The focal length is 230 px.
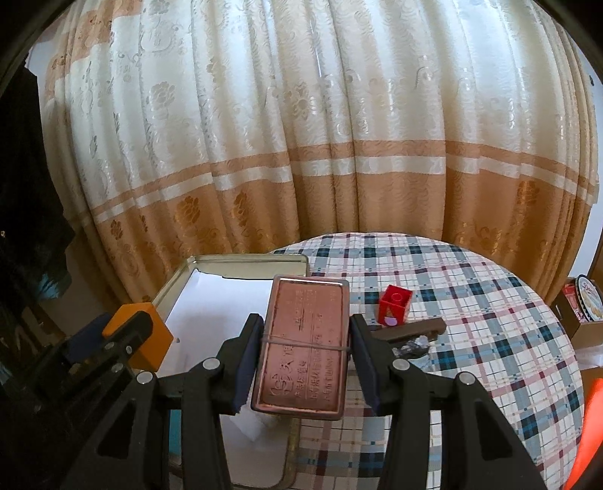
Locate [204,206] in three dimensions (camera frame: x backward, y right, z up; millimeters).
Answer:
(-606, -285, 151)

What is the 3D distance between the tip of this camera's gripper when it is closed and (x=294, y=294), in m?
0.021

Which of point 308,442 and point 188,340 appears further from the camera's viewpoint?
point 188,340

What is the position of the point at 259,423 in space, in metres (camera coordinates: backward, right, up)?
(-0.146, -0.035, -0.128)

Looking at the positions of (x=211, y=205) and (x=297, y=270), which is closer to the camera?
(x=297, y=270)

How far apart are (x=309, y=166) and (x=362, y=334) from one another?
1.389 feet

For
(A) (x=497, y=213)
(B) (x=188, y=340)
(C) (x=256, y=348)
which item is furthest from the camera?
(A) (x=497, y=213)

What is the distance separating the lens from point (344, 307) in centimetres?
11.7

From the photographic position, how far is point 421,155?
1.187 ft

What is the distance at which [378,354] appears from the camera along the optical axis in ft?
0.276

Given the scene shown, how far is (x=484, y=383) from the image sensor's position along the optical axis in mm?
159

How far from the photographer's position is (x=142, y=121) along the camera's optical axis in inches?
17.38

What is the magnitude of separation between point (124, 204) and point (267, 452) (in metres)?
0.862

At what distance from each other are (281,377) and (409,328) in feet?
0.590

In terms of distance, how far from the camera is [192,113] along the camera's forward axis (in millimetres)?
469

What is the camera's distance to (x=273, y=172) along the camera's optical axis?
47.4cm

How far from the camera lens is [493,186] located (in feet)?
1.350

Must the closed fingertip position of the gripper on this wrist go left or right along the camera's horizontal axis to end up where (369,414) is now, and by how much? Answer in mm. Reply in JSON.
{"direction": "right", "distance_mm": 59}

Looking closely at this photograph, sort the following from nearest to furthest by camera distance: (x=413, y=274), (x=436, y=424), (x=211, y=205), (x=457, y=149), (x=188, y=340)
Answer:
1. (x=436, y=424)
2. (x=188, y=340)
3. (x=413, y=274)
4. (x=457, y=149)
5. (x=211, y=205)

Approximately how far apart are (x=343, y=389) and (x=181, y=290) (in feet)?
1.013

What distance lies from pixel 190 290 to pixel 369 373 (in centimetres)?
32.3

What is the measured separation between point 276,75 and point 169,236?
56.5 cm

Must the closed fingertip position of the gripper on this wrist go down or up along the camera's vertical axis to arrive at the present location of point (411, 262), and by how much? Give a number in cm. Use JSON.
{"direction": "up", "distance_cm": 3.3}

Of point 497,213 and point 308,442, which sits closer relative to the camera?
point 308,442

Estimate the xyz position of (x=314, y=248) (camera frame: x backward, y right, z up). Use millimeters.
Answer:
(-422, 18, 21)

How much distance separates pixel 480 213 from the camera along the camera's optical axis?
0.468m

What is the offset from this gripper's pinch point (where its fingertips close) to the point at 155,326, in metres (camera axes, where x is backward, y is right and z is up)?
(-0.015, -0.113, -0.014)
